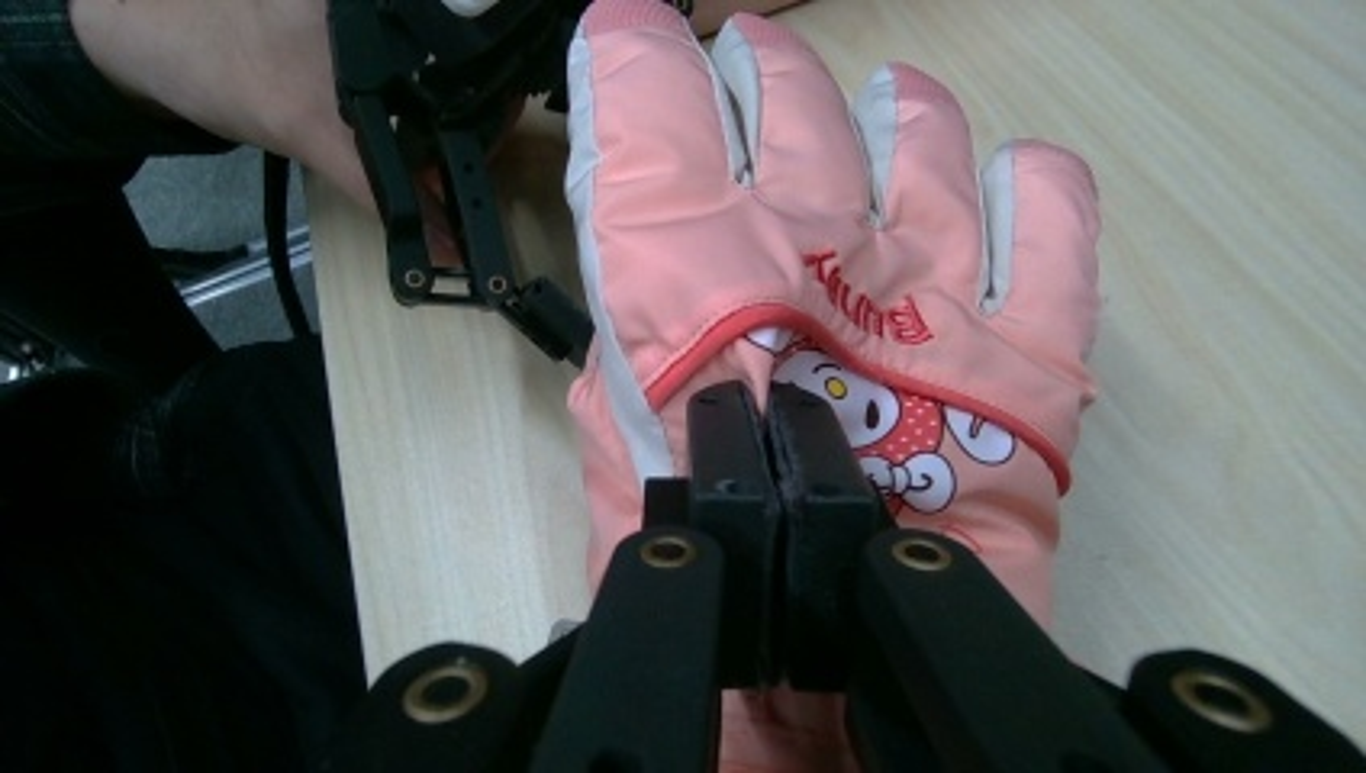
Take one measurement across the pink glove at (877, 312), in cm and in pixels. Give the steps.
Actual span ≈ 9.6 cm
Edges: (586, 288), (1093, 331)
Span in pixels = √((1093 − 586)² + (331 − 288)²) = 509 px
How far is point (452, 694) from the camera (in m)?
0.055
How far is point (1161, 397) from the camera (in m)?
0.197
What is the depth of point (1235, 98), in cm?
24.1
